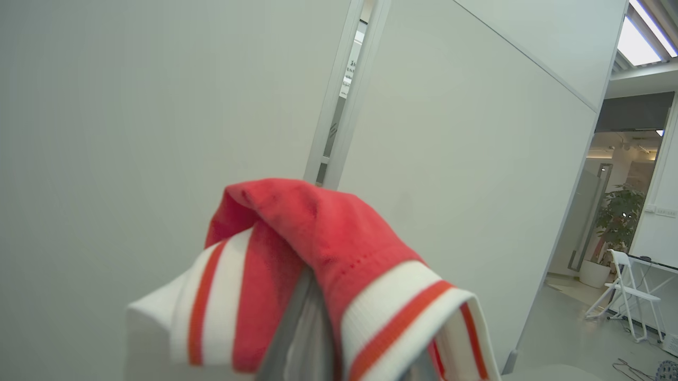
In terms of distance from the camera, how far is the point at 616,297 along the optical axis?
93.46 inches

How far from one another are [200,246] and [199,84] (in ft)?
1.061

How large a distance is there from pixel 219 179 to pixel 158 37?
273 millimetres

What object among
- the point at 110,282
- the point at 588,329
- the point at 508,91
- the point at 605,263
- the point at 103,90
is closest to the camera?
the point at 103,90

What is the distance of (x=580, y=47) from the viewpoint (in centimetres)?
80.0

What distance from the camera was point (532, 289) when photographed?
3.275 ft

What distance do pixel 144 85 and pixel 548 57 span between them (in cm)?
107.2

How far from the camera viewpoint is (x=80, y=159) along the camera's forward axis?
435mm

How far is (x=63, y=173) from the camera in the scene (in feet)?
1.409

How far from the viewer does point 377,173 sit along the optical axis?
66.4cm

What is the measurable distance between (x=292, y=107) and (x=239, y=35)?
164 mm

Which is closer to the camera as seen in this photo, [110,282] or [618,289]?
[110,282]

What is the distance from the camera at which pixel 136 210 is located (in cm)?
48.4

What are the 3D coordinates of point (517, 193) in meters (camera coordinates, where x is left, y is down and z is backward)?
(-0.608, 0.012, -0.871)

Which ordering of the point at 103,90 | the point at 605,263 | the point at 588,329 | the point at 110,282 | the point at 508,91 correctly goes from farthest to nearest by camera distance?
the point at 605,263 > the point at 588,329 > the point at 508,91 > the point at 110,282 > the point at 103,90

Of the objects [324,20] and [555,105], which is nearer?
[324,20]

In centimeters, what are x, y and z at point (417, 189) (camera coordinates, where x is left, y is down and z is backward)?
(-21.8, -0.2, -71.8)

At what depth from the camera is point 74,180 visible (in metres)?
0.438

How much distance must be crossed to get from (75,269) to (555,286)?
4.542 meters

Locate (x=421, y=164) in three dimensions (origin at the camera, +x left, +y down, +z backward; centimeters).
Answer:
(-22.5, -6.9, -70.8)

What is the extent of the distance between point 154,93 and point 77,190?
220 mm

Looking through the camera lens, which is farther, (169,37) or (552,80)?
(552,80)

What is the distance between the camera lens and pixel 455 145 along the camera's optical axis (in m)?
0.740
